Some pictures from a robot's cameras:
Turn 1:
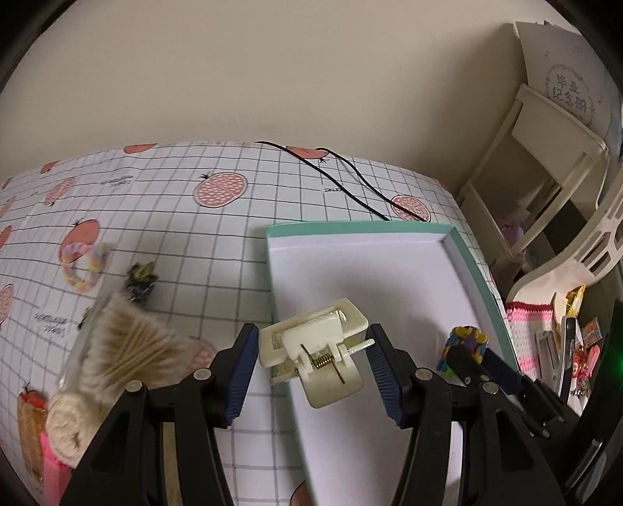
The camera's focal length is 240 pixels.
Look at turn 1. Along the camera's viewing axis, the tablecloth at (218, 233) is 0.227 metres out.
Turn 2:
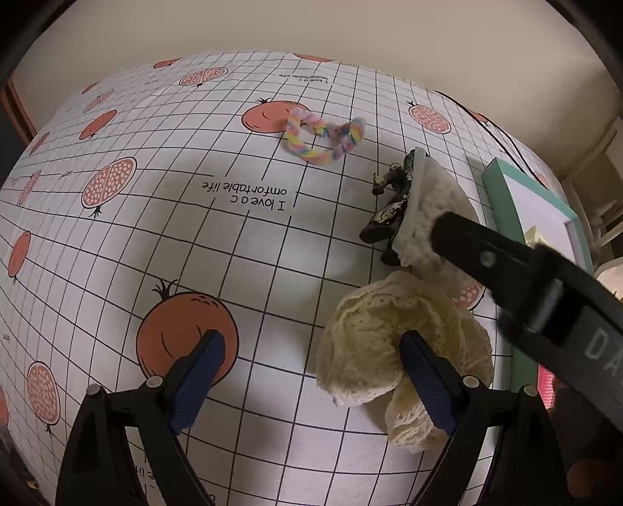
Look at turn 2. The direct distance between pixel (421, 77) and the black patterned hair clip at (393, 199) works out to 0.334 metres.
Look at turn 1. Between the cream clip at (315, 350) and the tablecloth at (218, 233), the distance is 0.179 metres.
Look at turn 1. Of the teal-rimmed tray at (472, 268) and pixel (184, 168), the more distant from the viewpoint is pixel (184, 168).
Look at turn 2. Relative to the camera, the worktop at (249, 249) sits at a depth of 0.147 metres.
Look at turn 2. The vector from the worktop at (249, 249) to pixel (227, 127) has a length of 0.136 metres.
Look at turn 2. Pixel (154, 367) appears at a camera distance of 0.113 metres.
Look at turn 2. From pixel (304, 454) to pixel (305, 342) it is 0.068 metres.
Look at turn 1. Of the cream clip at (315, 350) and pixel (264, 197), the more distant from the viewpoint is pixel (264, 197).
